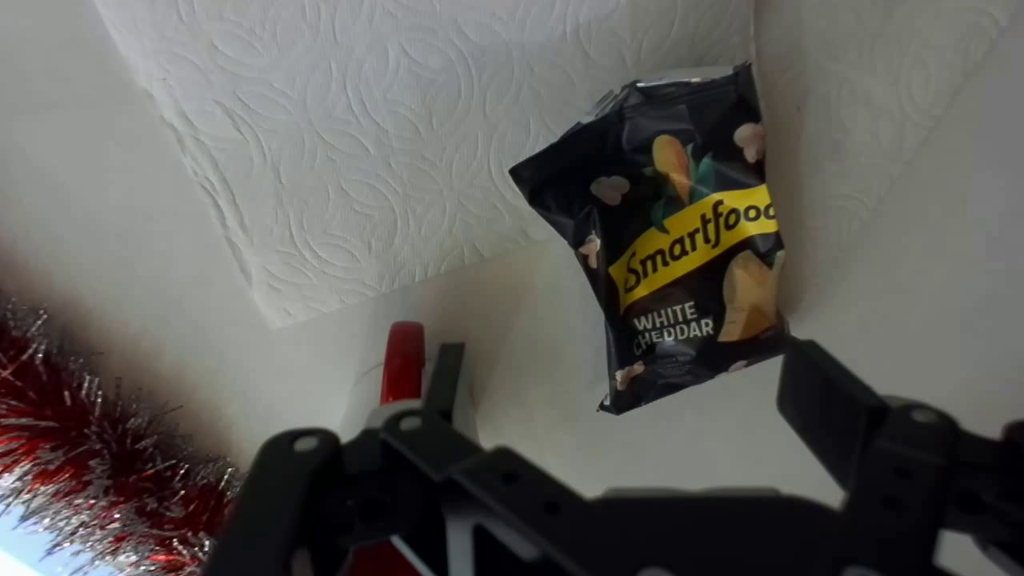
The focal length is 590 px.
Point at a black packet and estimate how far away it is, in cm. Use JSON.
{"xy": [645, 186], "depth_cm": 26.8}
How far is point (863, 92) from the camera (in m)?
0.30
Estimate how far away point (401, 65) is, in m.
0.27
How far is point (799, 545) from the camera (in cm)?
8.5
